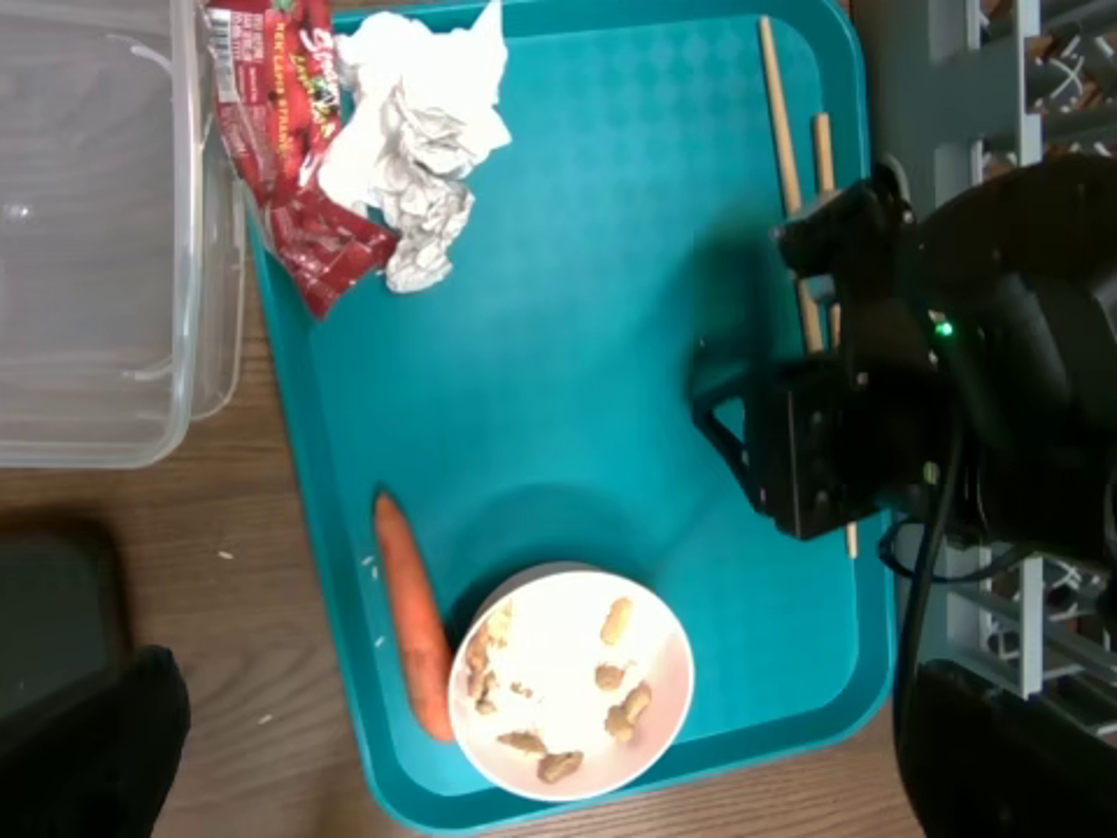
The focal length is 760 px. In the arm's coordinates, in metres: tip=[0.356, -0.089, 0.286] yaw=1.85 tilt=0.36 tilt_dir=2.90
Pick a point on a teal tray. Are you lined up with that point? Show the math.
Teal tray: pixel (485, 392)
Where the gripper would land: (438, 404)
Gap right in the picture ~ 0.023 m
Gap up in the picture ~ 0.006 m
Picture right, in the arm's axes = (cos(yaw), sin(yaw)) = (cos(1.85), sin(1.85)) = (-0.276, 0.961)
Picture up, in the arm's axes = (-sin(yaw), cos(yaw)) = (-0.961, -0.276)
Move = gap right * picture right + gap up * picture up = 0.023 * (-0.276, 0.961) + 0.006 * (-0.961, -0.276) = (-0.012, 0.020) m
New position = tip + move = (0.356, -0.089) + (-0.012, 0.020) = (0.344, -0.069) m
Length of the move = sqrt((-0.012)**2 + 0.020**2) = 0.023 m
Lined up (within 0.02 m)? 0.023 >= 0.02, so no
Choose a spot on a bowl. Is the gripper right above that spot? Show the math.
Bowl: pixel (561, 594)
Where the gripper would land: (438, 404)
Gap right in the picture ~ 0.061 m
Gap up in the picture ~ -0.099 m
Picture right, in the arm's axes = (cos(yaw), sin(yaw)) = (cos(1.85), sin(1.85)) = (-0.276, 0.961)
Picture up, in the arm's axes = (-sin(yaw), cos(yaw)) = (-0.961, -0.276)
Move = gap right * picture right + gap up * picture up = 0.061 * (-0.276, 0.961) + (-0.099) * (-0.961, -0.276) = (0.078, 0.086) m
New position = tip + move = (0.356, -0.089) + (0.078, 0.086) = (0.434, -0.003) m
Length of the move = sqrt(0.078**2 + 0.086**2) = 0.116 m
Lined up (within 0.02 m)? 0.116 >= 0.02, so no
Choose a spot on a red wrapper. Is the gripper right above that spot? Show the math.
Red wrapper: pixel (329, 245)
Where the gripper would land: (438, 404)
Gap right in the picture ~ -0.048 m
Gap up in the picture ~ 0.073 m
Picture right, in the arm's axes = (cos(yaw), sin(yaw)) = (cos(1.85), sin(1.85)) = (-0.276, 0.961)
Picture up, in the arm's axes = (-sin(yaw), cos(yaw)) = (-0.961, -0.276)
Move = gap right * picture right + gap up * picture up = -0.048 * (-0.276, 0.961) + 0.073 * (-0.961, -0.276) = (-0.057, -0.066) m
New position = tip + move = (0.356, -0.089) + (-0.057, -0.066) = (0.299, -0.155) m
Length of the move = sqrt((-0.057)**2 + (-0.066)**2) = 0.087 m
Lined up (within 0.02 m)? 0.087 >= 0.02, so no
